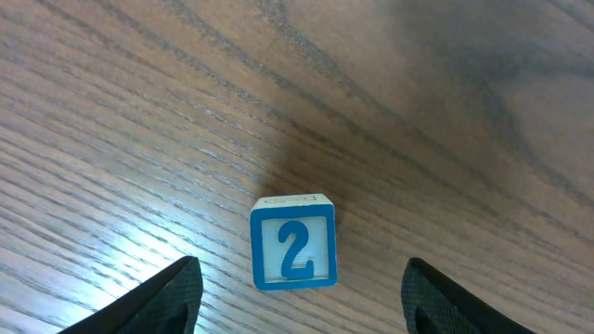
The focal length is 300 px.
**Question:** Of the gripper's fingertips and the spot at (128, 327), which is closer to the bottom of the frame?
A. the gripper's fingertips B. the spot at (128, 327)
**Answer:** B. the spot at (128, 327)

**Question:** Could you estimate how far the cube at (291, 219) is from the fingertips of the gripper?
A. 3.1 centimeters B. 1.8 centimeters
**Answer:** B. 1.8 centimeters

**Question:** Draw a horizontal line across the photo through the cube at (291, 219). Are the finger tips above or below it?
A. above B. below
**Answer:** B. below

